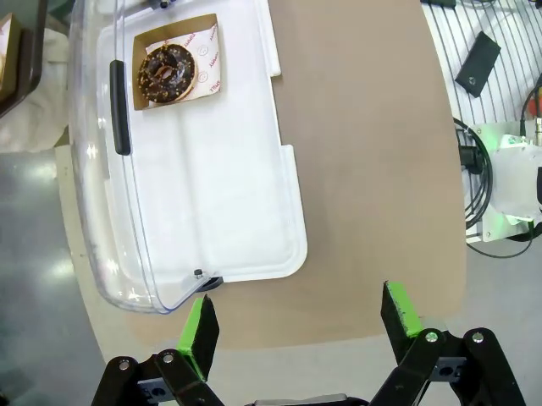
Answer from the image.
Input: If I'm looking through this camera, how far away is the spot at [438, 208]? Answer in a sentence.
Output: I'd say 40.8 centimetres.
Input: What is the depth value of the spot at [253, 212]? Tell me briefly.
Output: Approximately 43.8 centimetres.
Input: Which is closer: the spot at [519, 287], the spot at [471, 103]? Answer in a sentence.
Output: The spot at [471, 103] is nearer.
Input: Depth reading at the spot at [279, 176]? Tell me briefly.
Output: Roughly 42.6 centimetres.
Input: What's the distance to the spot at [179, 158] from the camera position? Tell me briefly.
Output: About 44.6 centimetres.
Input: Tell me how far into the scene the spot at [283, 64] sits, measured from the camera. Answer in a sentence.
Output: That's 41.3 centimetres.
